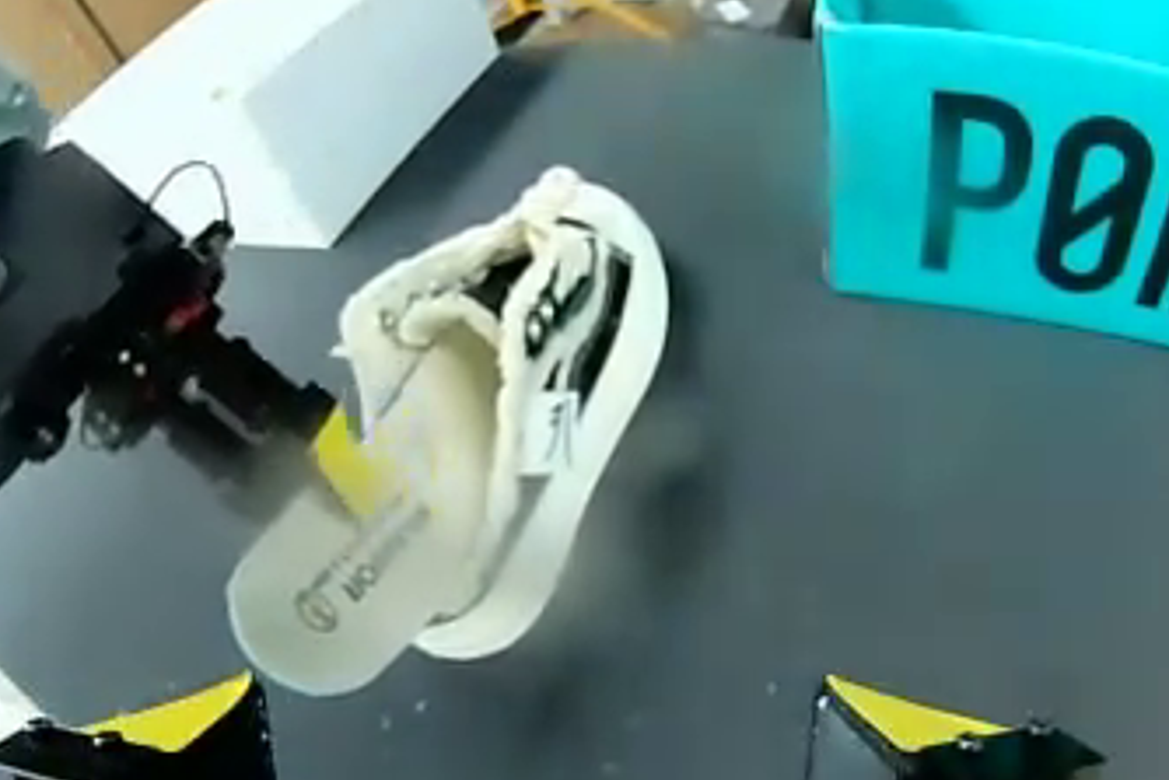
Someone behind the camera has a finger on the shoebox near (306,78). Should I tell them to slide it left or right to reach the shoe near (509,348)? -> right
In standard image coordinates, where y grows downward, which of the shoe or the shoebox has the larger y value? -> the shoe
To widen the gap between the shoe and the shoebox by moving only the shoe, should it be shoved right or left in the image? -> right
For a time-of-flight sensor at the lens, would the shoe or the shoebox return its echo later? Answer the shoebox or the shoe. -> the shoebox
